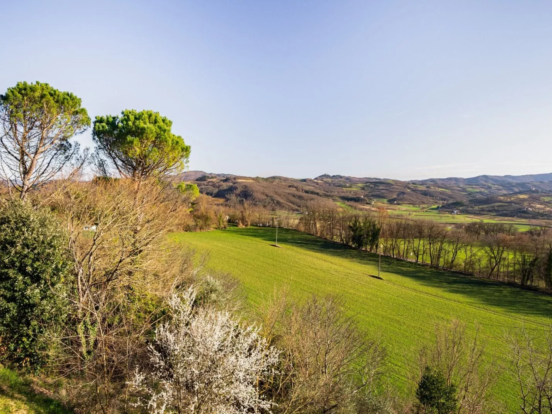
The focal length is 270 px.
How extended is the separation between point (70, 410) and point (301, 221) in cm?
6172

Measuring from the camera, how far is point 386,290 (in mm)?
32413

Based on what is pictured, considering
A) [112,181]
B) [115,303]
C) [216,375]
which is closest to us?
[216,375]

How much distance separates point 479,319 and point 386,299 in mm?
8712

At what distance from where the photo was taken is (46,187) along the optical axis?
1372 cm

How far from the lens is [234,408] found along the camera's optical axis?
677cm

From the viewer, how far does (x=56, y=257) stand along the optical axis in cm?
973

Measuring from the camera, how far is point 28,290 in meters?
8.97

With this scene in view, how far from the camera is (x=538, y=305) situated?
29.9 meters

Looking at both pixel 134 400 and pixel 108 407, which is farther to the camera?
pixel 134 400

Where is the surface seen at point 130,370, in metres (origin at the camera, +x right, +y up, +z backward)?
(-5.21, -5.91, -9.87)

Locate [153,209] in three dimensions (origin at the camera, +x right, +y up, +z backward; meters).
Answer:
(-6.53, -0.17, -14.70)

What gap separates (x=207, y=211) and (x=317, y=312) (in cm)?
5261

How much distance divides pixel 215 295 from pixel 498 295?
37.7 meters

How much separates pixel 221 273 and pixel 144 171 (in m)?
10.7

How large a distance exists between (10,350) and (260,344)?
8.34 meters

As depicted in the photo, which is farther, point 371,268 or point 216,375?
point 371,268

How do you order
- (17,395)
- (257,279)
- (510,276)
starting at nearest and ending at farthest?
(17,395), (257,279), (510,276)

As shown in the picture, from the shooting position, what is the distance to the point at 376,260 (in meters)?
48.4

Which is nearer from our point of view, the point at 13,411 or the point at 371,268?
the point at 13,411

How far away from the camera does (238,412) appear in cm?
652

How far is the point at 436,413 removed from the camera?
891cm

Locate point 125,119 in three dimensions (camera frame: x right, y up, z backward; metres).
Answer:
(-8.80, 5.12, -16.20)
